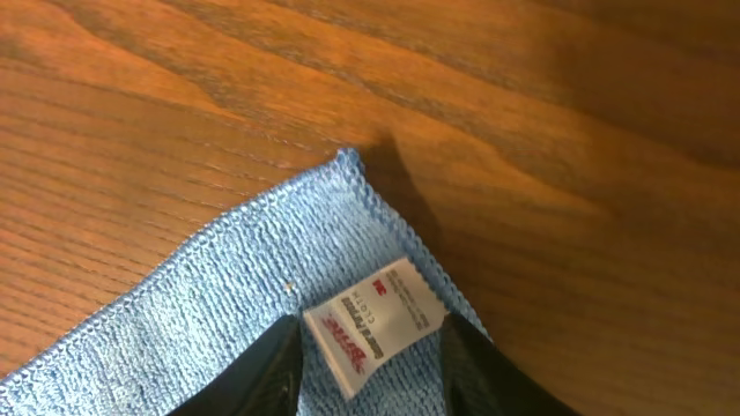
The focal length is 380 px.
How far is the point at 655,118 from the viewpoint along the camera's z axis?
0.308ft

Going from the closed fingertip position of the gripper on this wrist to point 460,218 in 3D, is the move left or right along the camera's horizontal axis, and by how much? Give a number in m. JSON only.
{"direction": "right", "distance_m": 0.025}

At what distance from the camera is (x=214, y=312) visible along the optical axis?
0.097 meters

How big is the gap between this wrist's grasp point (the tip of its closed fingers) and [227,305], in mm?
37

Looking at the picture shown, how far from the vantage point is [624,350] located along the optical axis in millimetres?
92

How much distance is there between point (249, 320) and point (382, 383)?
3.6 centimetres

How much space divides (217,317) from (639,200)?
111 mm

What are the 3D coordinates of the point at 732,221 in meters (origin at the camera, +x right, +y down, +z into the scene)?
(0.089, 0.004, 0.091)

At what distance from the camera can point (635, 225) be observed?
9.3 cm

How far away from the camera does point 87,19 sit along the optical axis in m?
0.114

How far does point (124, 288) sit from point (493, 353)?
10.2cm

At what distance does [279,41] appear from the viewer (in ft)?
0.350

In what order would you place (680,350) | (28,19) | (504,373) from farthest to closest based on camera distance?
(28,19), (680,350), (504,373)

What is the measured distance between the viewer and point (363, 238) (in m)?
0.091

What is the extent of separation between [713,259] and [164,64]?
0.156 meters

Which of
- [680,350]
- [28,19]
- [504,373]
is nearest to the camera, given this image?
[504,373]

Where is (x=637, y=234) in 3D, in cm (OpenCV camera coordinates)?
(6.8, 0.7, 9.3)

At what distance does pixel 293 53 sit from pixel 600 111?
84 millimetres

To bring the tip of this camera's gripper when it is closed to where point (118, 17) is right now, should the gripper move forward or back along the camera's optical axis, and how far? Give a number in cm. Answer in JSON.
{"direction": "forward", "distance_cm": 1.8}

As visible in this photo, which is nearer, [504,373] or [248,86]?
[504,373]

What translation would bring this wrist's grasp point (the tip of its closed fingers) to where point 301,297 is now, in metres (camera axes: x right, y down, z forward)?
(-0.016, -0.013, -0.003)

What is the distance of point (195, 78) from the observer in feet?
0.357

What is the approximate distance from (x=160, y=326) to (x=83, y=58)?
0.278ft

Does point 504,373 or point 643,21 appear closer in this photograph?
point 504,373

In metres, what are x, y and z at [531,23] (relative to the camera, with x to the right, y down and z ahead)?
(0.044, -0.049, 0.099)

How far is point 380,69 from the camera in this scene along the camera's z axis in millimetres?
103

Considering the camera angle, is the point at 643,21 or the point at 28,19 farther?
the point at 28,19
